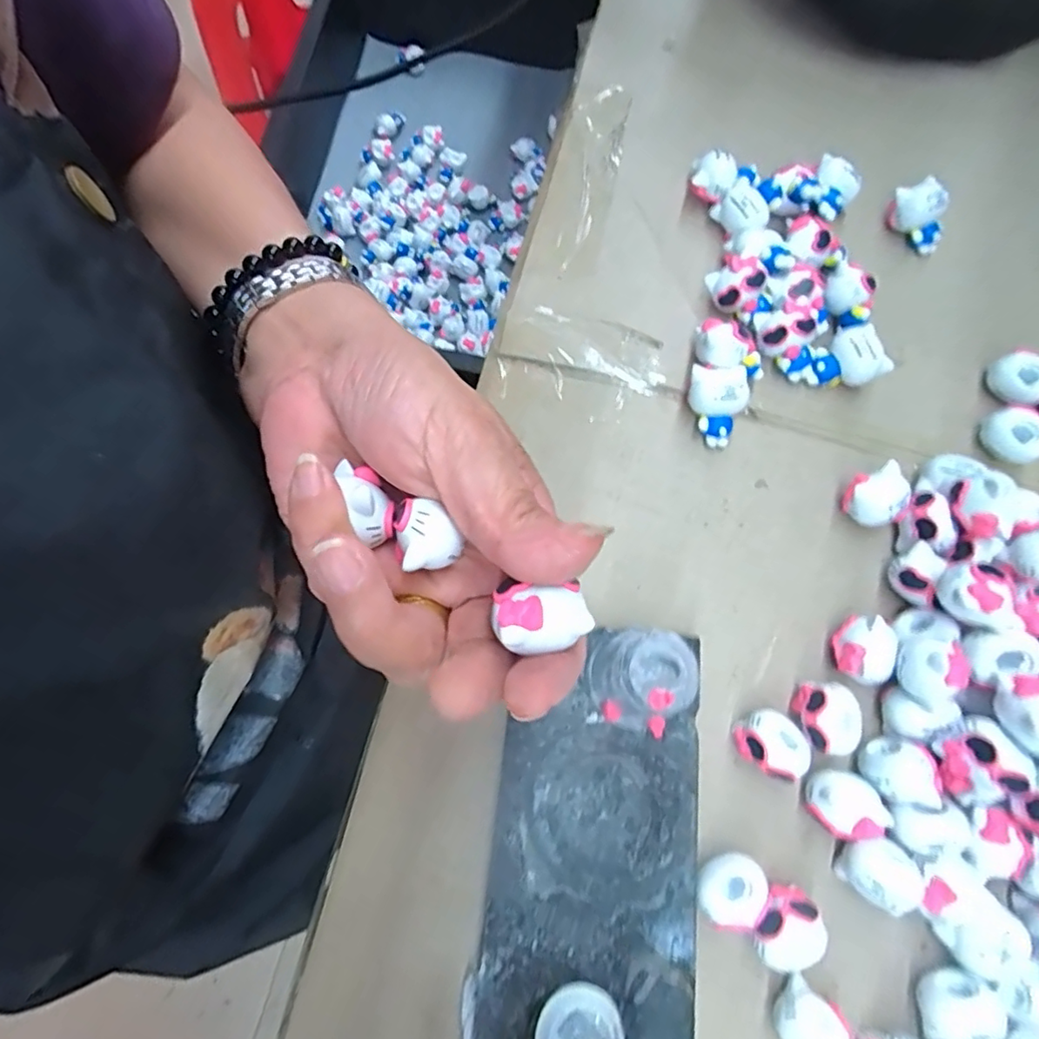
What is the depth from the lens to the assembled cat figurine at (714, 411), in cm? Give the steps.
Edge pixels: (718, 368), (718, 449)
Actual span across the view ≈ 3.7 cm
Span in the image = 449 − 368 = 81 px
Focal length ≈ 570 px
Distance = focal length × actual span / span in the image = 570 × 3.7 / 81 = 26.0 cm
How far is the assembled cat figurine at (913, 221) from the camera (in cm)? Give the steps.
Edge pixels: (926, 176), (926, 256)
Actual span across the view ≈ 4.2 cm
Span in the image = 256 − 176 = 80 px
Distance = focal length × actual span / span in the image = 570 × 4.2 / 80 = 29.9 cm
